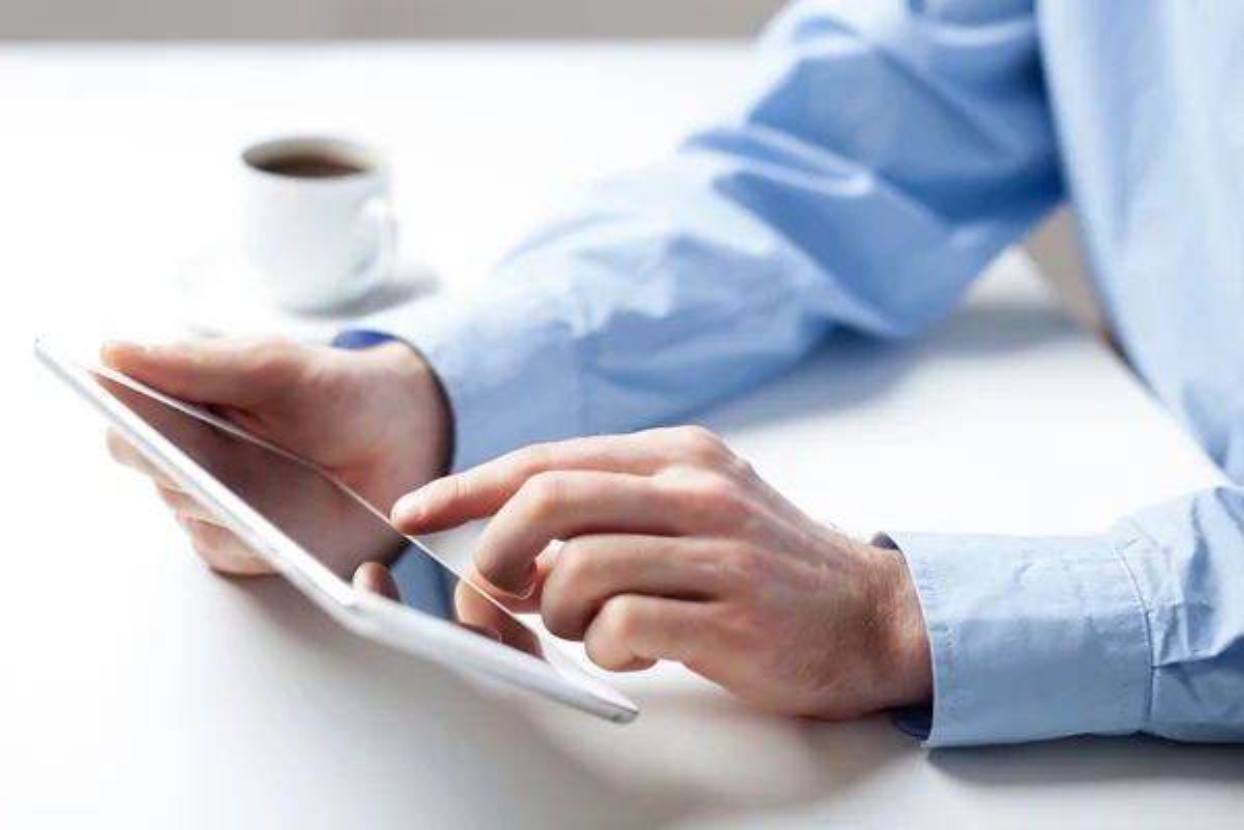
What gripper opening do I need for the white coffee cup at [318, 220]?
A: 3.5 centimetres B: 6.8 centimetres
B

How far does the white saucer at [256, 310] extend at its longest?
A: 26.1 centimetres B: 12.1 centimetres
B

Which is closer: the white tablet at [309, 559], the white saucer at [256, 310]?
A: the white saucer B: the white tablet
B

